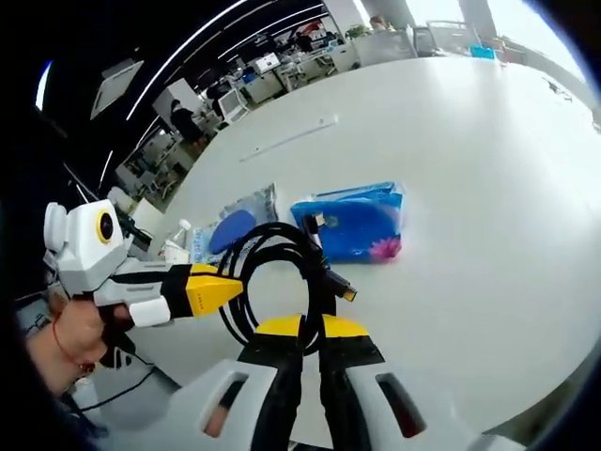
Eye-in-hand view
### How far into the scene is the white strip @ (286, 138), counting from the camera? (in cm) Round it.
The white strip @ (286, 138) sits about 48 cm away.

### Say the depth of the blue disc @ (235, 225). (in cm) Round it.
The depth is 34 cm.

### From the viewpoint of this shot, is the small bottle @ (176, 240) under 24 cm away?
no

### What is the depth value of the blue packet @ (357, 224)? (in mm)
Roughly 222 mm from the viewpoint.

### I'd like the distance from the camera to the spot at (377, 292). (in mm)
It's roughly 183 mm from the lens.

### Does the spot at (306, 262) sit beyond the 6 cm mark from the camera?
yes

